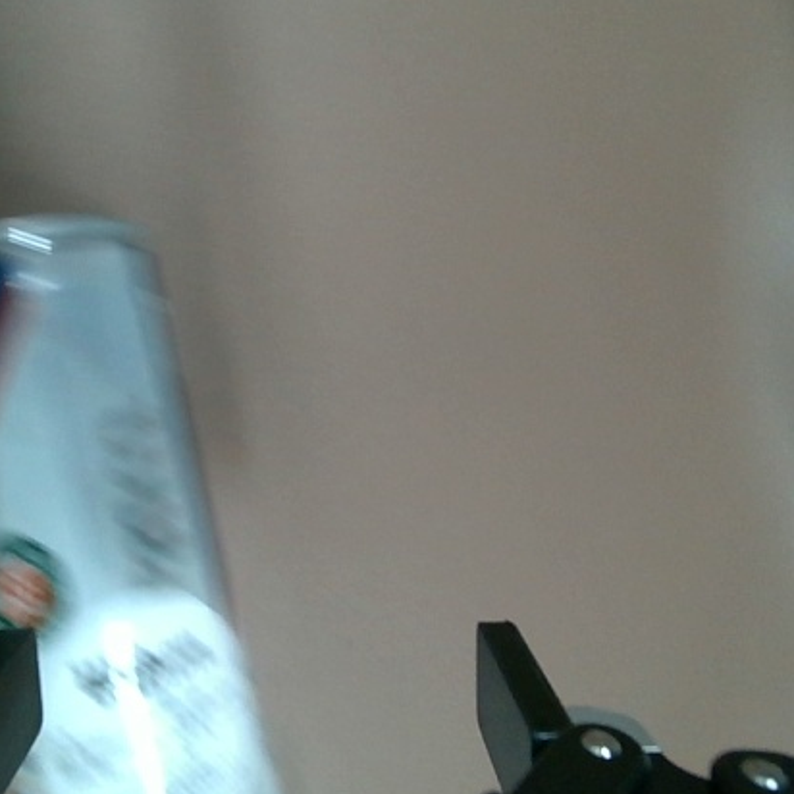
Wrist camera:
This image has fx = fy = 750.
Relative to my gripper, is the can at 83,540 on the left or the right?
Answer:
left
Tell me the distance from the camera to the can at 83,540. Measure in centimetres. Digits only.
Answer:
18.7
